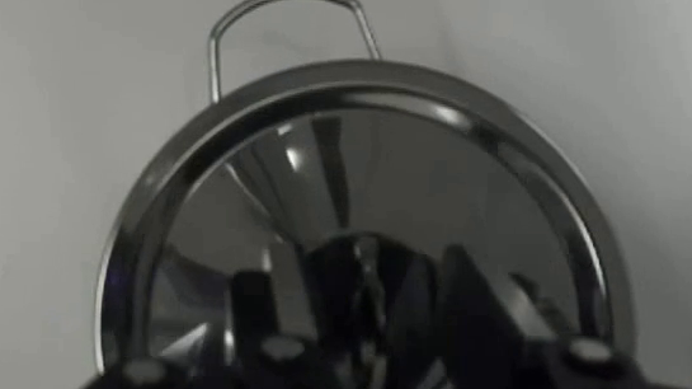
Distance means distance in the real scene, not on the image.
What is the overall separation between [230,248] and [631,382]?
7.9cm

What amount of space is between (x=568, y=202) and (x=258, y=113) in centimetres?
6.0

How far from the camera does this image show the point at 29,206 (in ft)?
0.788

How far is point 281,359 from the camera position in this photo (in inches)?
4.94

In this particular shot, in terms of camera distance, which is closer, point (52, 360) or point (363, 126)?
point (363, 126)

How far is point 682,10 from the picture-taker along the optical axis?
0.273m

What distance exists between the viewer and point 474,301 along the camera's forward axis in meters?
0.164

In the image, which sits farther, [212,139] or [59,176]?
[59,176]

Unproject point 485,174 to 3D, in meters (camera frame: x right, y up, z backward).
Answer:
(0.026, 0.004, -0.183)

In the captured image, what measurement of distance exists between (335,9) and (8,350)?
128mm

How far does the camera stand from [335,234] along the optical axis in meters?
0.181

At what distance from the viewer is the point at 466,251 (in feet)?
0.606

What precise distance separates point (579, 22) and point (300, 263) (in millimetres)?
142

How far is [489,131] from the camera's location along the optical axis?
0.595 feet

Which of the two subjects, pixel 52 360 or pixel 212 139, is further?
pixel 52 360

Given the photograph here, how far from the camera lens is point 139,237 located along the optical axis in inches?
6.86

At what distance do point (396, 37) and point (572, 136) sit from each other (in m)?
0.054

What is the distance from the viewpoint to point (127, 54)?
248mm

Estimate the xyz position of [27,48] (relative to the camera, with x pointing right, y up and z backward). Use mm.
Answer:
(-87, 40, -244)

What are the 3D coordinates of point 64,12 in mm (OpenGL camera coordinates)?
(-77, 50, -247)
